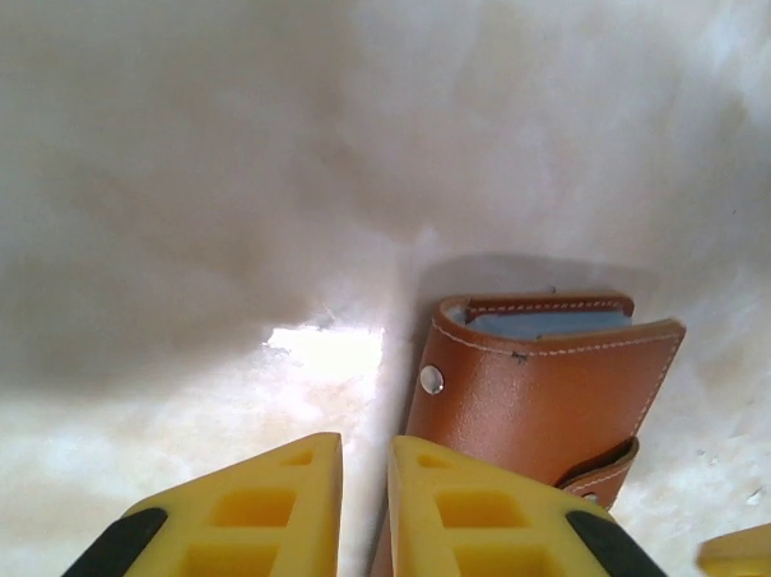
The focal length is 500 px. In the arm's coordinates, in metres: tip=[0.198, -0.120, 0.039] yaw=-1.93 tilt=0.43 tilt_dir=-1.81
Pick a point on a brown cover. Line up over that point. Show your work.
Brown cover: at (551, 408)
Spot straight below the gripper: (315, 376)
Offset right in the image ≈ 0.051 m
Offset up in the image ≈ -0.008 m
Image right, in the arm's axes = (cos(yaw), sin(yaw)) = (cos(-1.93), sin(-1.93)) = (-0.352, -0.936)
Image up, in the arm's axes = (-sin(yaw), cos(yaw)) = (0.936, -0.352)
Move = offset right × image right + offset up × image up = 0.051 × (-0.352, -0.936) + (-0.008) × (0.936, -0.352) = (-0.025, -0.045) m
New position = tip + move = (0.198, -0.120) + (-0.025, -0.045) = (0.173, -0.165) m
Length of the move = √((-0.025)² + (-0.045)²) = 0.051 m
Lined up to begin with (within 0.02 m)? 0.051 ≥ 0.02, so no
